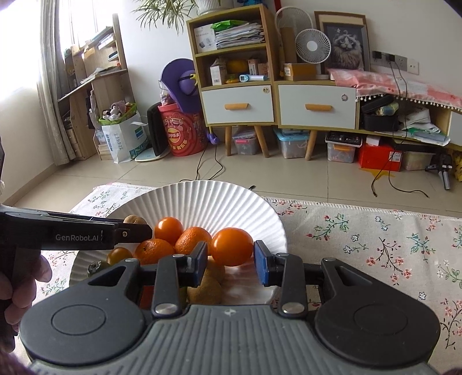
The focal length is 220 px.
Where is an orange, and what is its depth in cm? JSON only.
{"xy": [232, 245], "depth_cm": 13.7}
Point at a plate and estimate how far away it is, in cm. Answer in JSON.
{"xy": [219, 202], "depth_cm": 23.7}
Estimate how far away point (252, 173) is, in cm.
102.8
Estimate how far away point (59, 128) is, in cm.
154.8
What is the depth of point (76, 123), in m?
1.608
